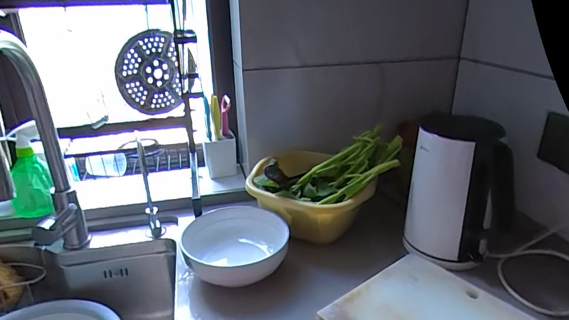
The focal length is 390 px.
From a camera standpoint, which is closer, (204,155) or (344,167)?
(344,167)

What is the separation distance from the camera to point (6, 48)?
2.015ft

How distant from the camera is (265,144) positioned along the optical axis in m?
1.134

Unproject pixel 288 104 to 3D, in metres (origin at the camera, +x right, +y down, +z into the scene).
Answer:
(0.011, -0.144, 1.016)

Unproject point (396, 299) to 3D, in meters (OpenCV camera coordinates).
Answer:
(0.168, 0.210, 0.592)

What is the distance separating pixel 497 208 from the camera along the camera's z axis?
0.603 metres

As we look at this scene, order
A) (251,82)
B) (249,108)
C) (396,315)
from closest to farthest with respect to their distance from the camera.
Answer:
(396,315) < (251,82) < (249,108)

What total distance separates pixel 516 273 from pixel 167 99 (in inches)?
32.08

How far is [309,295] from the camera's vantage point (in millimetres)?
632

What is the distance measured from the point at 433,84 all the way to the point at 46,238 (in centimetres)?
92.6

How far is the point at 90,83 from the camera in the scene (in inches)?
34.85

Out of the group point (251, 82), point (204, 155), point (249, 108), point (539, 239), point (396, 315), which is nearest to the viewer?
point (396, 315)

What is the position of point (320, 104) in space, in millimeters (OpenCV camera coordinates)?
(93, -143, 1021)

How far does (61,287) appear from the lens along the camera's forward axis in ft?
2.693

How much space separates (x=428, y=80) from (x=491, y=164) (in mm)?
446

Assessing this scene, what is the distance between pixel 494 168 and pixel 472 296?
0.197m

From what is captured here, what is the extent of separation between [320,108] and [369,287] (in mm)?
530

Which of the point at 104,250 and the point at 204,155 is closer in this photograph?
the point at 104,250

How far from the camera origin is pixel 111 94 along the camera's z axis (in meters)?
0.873

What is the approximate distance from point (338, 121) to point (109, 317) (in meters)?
0.704

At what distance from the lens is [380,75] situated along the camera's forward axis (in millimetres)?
948

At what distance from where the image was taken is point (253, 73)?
0.879 m
